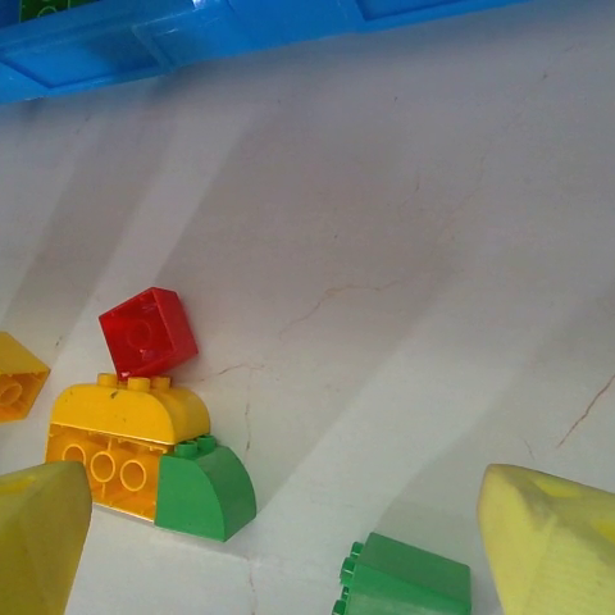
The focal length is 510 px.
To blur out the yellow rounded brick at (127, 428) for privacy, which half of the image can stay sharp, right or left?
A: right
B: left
A
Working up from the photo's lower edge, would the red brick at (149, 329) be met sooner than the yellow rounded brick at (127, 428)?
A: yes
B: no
B
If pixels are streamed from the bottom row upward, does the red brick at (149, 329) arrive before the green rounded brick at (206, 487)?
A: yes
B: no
B
